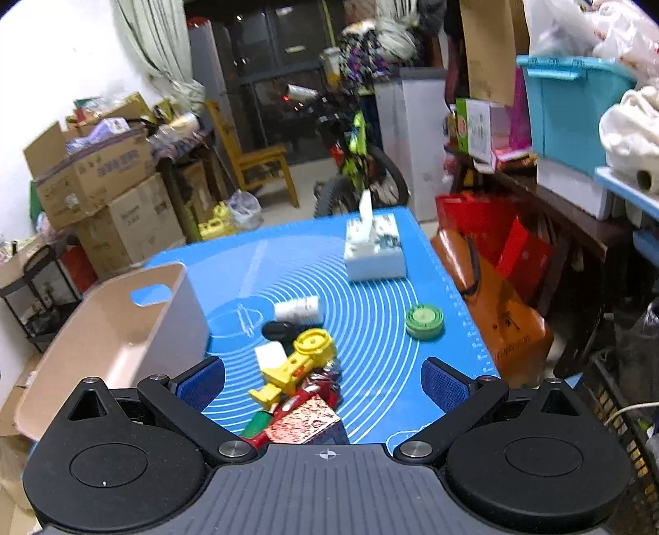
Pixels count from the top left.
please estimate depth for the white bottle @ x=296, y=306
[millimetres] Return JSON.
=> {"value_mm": 402}
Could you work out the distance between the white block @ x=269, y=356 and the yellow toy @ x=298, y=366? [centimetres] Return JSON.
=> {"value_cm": 5.1}
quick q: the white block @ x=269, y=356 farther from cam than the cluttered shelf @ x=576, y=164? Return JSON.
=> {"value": false}
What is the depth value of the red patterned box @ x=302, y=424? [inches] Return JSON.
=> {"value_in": 9.4}
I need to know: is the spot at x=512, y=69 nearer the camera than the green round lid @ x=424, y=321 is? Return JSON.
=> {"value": false}
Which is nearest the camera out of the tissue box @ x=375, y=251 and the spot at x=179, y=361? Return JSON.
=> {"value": "spot at x=179, y=361"}
